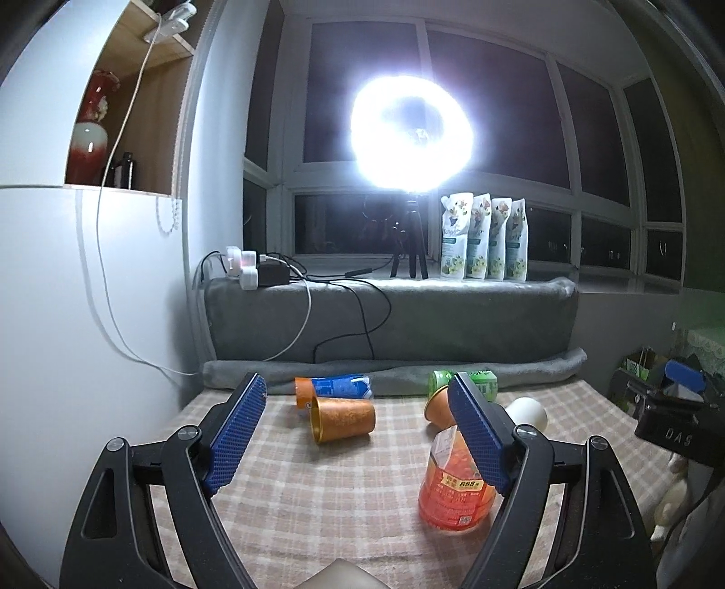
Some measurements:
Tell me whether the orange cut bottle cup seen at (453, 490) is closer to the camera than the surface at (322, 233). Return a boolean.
true
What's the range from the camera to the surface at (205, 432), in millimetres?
74 millimetres or so.
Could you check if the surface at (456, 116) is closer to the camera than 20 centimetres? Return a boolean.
false
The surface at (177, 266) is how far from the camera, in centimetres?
The depth is 49 centimetres.
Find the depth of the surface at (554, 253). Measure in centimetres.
The depth is 127 centimetres.
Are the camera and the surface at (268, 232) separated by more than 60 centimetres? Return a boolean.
true
